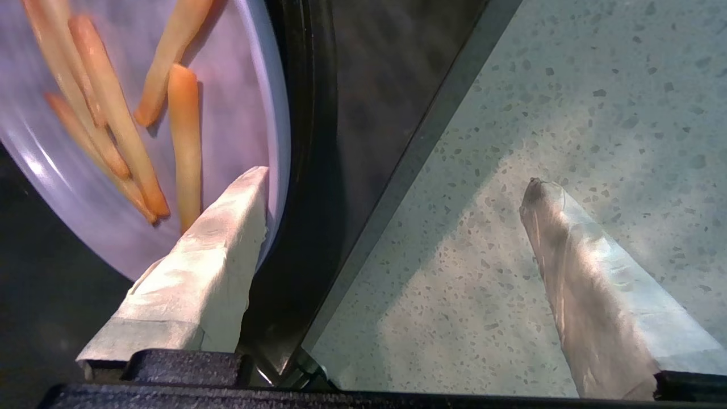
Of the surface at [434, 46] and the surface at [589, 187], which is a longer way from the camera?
surface at [589, 187]
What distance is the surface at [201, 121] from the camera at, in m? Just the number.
0.156
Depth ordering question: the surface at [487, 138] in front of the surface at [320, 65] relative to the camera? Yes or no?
No
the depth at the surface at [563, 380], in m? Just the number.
0.186
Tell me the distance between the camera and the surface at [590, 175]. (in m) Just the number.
0.144
